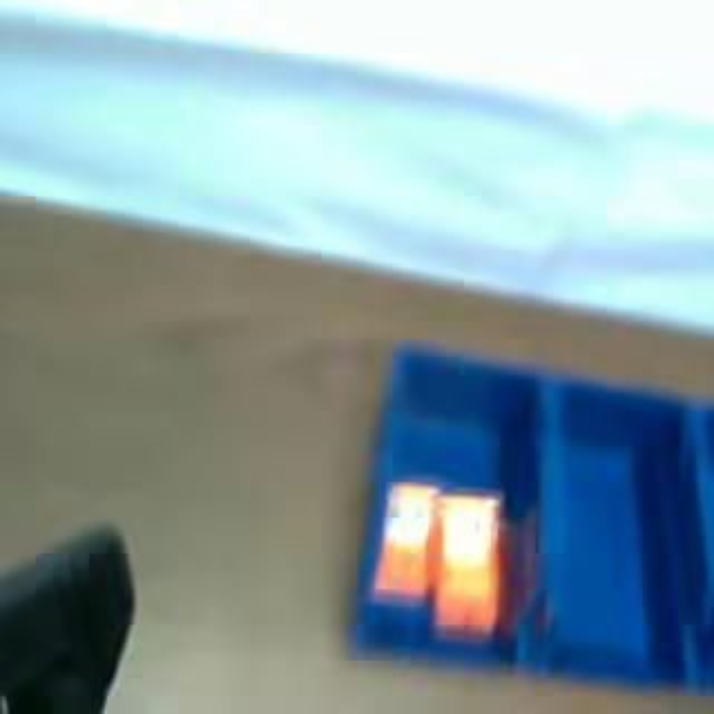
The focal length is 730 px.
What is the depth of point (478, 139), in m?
0.436
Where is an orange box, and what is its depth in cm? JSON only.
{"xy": [471, 556], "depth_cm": 41.5}
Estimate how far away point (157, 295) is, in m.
0.491
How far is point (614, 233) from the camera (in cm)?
49.7
